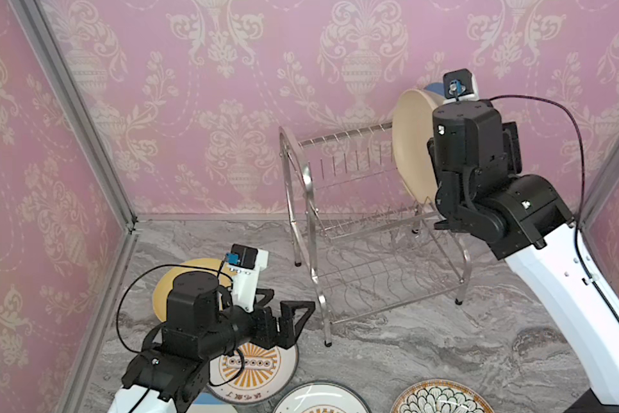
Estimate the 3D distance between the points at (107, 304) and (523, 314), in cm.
95.0
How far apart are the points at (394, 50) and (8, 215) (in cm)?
76.8
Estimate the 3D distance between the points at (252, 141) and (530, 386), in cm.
79.4
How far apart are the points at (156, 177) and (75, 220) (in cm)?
22.4
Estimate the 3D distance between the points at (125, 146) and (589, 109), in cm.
104.4
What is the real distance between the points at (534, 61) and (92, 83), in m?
0.901
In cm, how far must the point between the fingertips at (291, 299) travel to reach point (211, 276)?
18.6
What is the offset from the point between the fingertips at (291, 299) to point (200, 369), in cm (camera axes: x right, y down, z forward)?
-9.5, 6.9, -19.5
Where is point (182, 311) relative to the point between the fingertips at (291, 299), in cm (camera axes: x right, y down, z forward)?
-11.5, -0.1, -19.9
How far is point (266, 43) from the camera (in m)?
0.926
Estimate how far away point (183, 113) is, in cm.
104.1
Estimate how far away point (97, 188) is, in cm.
114.7
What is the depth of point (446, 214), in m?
0.553
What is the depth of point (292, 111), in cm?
103.4
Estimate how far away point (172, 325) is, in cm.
58.6
